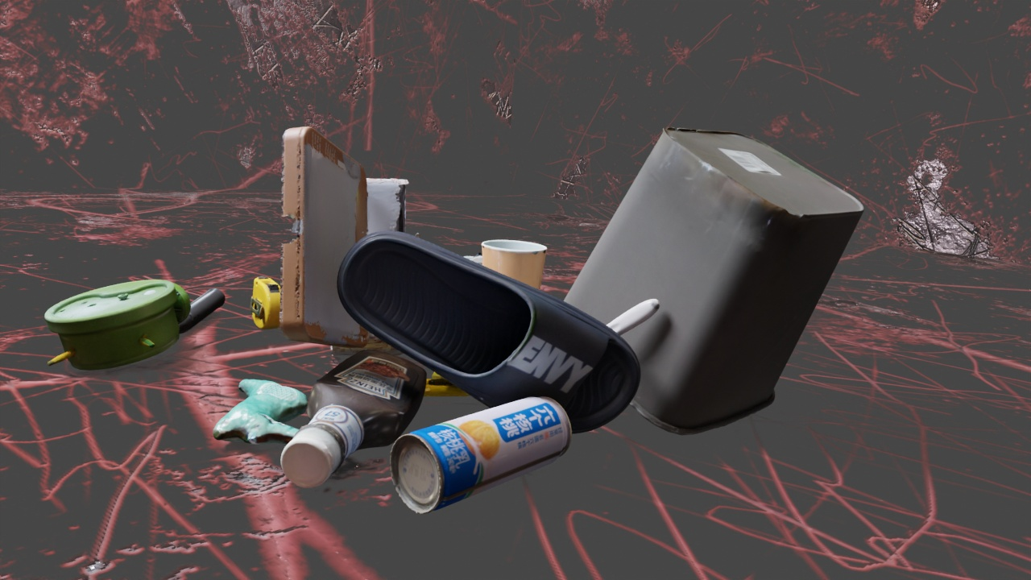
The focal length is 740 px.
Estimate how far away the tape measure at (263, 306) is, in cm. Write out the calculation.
Endpoints: (265, 277), (264, 329)
True size ≈ 6.3 cm
Size in pixels = √((265 − 264)² + (329 − 277)²) = 52 px
Distance from the camera = focal length × true size / size in pixels = 740 × 6.3 / 52 = 89.7 cm
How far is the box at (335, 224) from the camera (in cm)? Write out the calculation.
Endpoints: (317, 130), (314, 343)
True size ≈ 20.6 cm
Size in pixels = √((317 − 314)² + (343 − 130)²) = 213 px
Distance from the camera = focal length × true size / size in pixels = 740 × 20.6 / 213 = 71.6 cm
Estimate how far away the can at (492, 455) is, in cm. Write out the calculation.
Endpoints: (393, 481), (570, 422)
True size ≈ 13.3 cm
Size in pixels = √((570 − 393)² + (481 − 422)²) = 187 px
Distance from the camera = focal length × true size / size in pixels = 740 × 13.3 / 187 = 52.6 cm
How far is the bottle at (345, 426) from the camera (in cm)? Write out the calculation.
Endpoints: (283, 472), (424, 369)
True size ≈ 13.7 cm
Size in pixels = √((424 − 283)² + (472 − 369)²) = 175 px
Distance from the camera = focal length × true size / size in pixels = 740 × 13.7 / 175 = 57.9 cm
